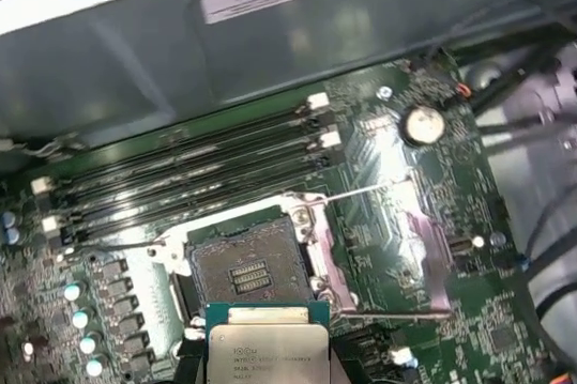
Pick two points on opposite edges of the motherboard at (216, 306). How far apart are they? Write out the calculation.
Physical size ≈ 28.1 cm
Opposite edges: (12, 360), (509, 229)
Size in the image = sqrt((509 - 12)^2 + (360 - 229)^2) = 514 px
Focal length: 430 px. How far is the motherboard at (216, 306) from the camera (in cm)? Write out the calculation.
Depth = focal length * physical size / size in the image = 430 * 28.1 / 514 = 23.5 cm
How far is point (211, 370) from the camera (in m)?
0.149
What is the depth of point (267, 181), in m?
0.228
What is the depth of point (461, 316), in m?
0.229
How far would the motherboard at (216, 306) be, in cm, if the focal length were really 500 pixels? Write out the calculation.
Depth = focal length * physical size / size in the image = 500 * 28.1 / 514 = 27.3 cm
